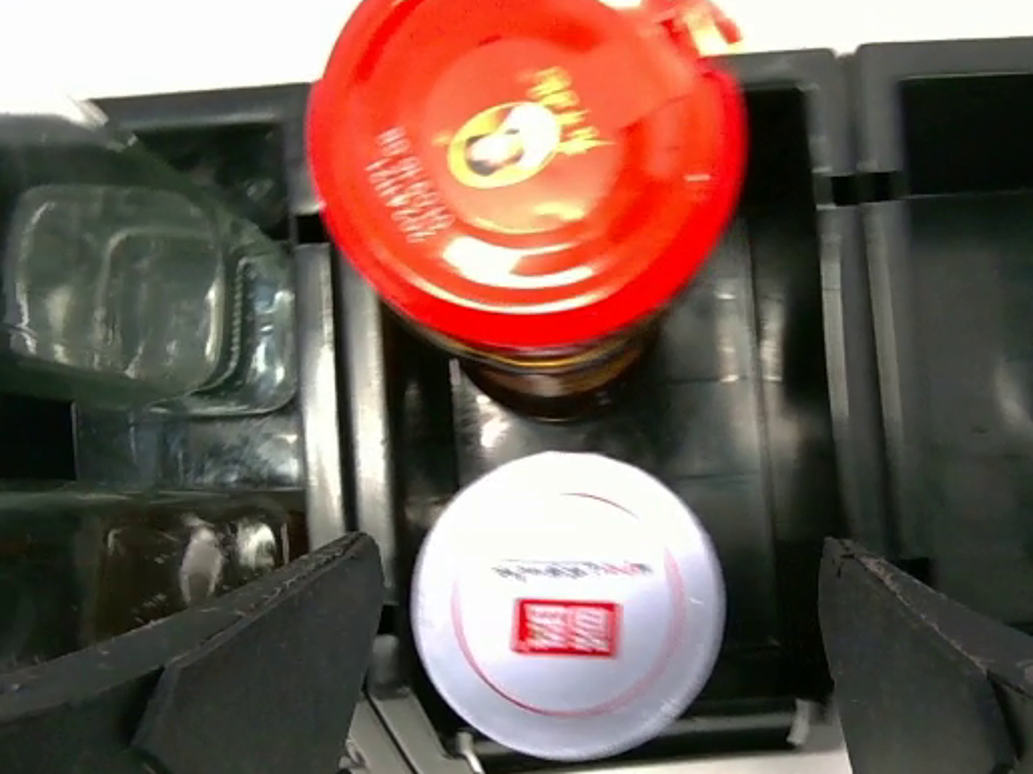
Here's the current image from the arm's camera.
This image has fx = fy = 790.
At what distance from the camera does the red-capped brown jar at <524, 159> appear? Roughly is fine. 0.12 meters
From this vantage point, how far off is the white-lidded jar at <564, 628>? Roughly is fine. 0.16 meters
Distance from the white-lidded jar at <564, 628> to the red-capped brown jar at <524, 159>? Roughly is fine. 0.09 meters
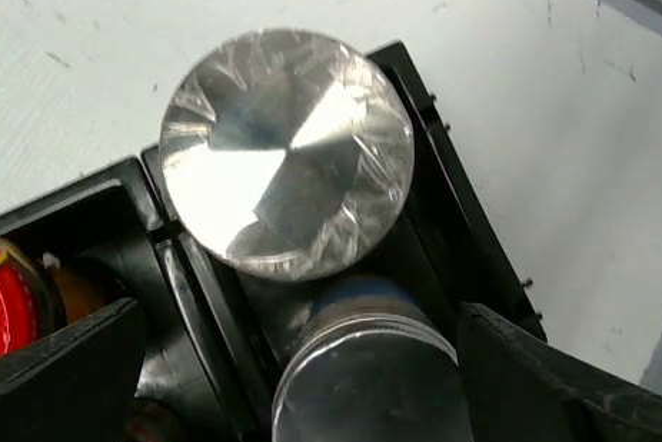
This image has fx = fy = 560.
At what distance from the camera does the blue-banded bottle at <368, 425> appear? Roughly is fine. 0.14 meters
From this vantage point, how far off is the silver-lidded jar at <286, 153>? Roughly is fine. 0.15 meters
Distance from the silver-lidded jar at <286, 153> to the black tray at <461, 225>? Roughly is fine. 0.11 meters
